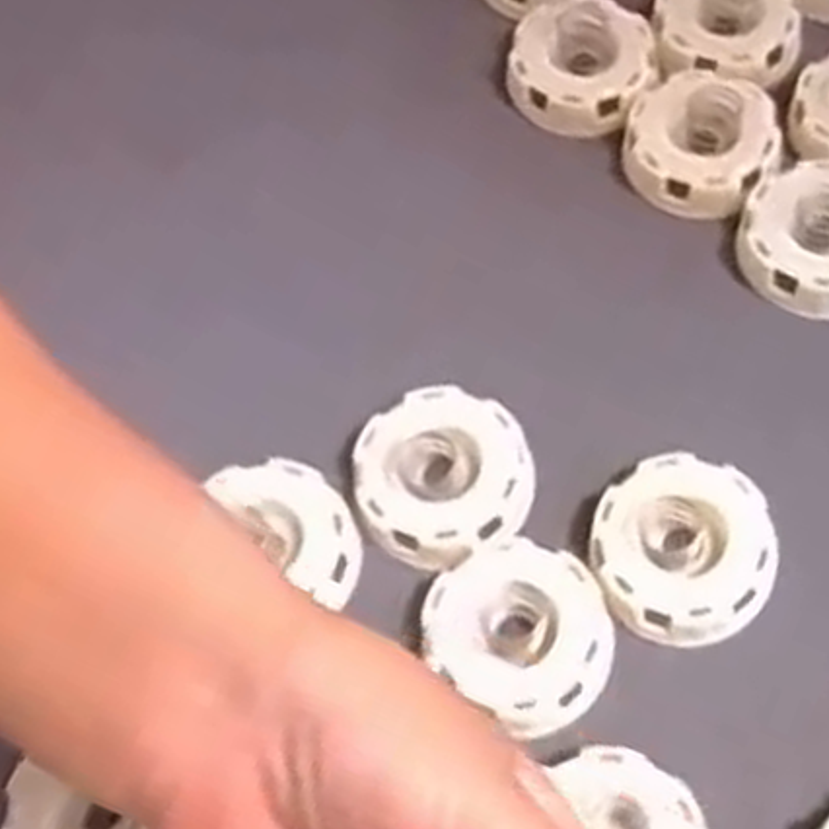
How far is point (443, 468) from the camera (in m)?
0.552
